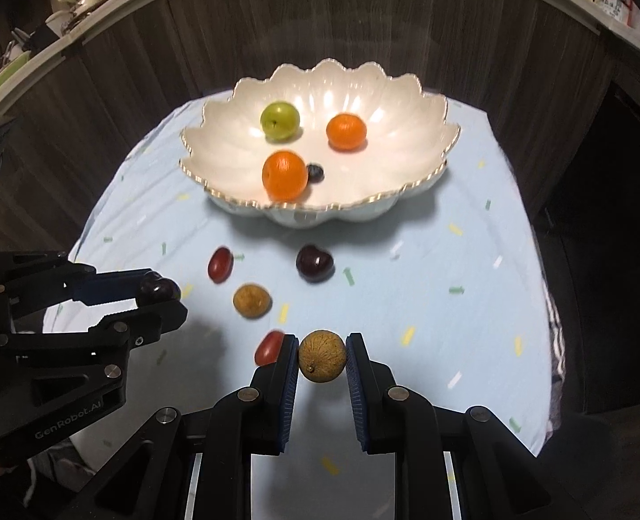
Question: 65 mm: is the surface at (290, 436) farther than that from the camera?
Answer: yep

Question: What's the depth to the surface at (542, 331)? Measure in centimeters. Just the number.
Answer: 17.1

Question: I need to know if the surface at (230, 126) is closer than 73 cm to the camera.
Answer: yep

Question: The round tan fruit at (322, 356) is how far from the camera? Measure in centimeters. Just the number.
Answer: 10.3

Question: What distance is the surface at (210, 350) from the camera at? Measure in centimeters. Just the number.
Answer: 19.9

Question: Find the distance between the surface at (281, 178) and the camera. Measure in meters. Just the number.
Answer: 0.236

